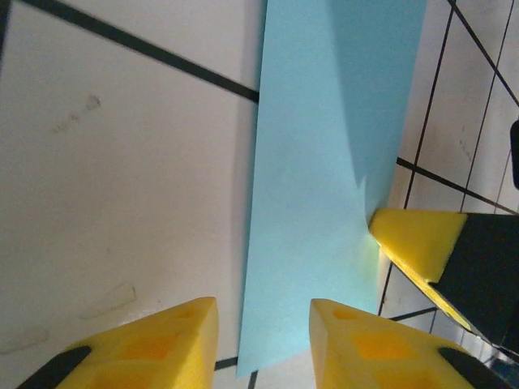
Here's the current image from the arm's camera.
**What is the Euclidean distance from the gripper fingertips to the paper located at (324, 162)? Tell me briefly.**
About 7.2 cm.

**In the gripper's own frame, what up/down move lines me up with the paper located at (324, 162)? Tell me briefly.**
You'd move 2.4 cm up.

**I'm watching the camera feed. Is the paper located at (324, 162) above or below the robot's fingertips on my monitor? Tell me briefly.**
The paper located at (324, 162) appears above the robot's fingertips in the camera image.

